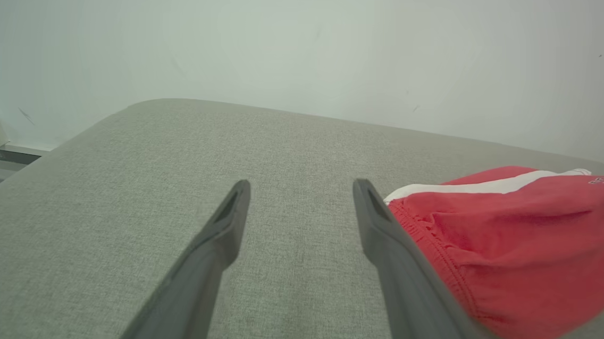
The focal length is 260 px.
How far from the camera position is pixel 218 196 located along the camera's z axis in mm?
252

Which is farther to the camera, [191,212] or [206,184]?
[206,184]

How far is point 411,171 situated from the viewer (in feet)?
1.083

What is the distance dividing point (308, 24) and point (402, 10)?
20.0cm

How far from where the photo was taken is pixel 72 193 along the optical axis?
240mm

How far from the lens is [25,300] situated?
158 mm

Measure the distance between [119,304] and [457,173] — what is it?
15.25 inches

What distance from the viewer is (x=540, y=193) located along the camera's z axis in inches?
8.67

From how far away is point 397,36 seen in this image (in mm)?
575

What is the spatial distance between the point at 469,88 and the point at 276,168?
0.577 metres

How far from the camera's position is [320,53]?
1.957 ft

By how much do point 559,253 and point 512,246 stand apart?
1.21 inches

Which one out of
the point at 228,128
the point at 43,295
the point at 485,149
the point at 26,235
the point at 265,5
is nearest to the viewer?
the point at 43,295

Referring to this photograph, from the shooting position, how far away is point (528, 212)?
0.195 meters

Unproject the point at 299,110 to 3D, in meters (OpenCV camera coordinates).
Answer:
(-0.007, -0.151, 0.662)

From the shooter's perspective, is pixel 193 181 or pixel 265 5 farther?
pixel 265 5

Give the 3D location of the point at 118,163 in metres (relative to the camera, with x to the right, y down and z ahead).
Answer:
(-0.207, -0.007, 0.283)
